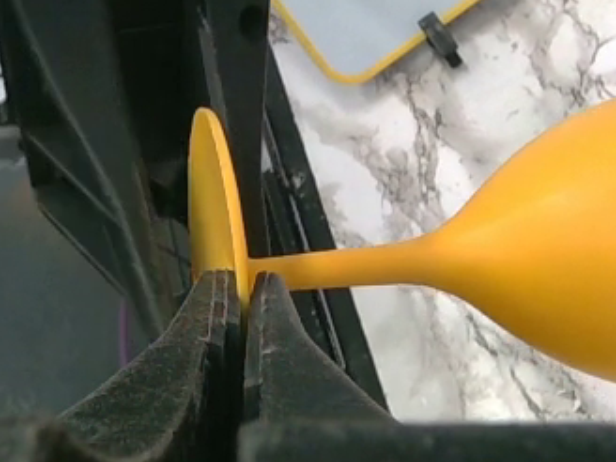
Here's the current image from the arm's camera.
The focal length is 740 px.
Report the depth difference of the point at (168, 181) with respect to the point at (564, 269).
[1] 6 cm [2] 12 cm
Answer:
1
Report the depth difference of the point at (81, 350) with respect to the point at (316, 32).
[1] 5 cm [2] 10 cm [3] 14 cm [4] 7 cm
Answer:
2
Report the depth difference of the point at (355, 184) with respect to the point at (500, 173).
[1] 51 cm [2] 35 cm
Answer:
2
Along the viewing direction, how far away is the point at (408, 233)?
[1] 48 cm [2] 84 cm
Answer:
1
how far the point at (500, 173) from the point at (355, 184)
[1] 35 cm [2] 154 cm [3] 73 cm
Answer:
1
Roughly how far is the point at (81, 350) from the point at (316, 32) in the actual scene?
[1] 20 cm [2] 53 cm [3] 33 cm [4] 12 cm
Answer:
3
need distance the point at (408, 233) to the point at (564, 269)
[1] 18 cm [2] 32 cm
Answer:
2
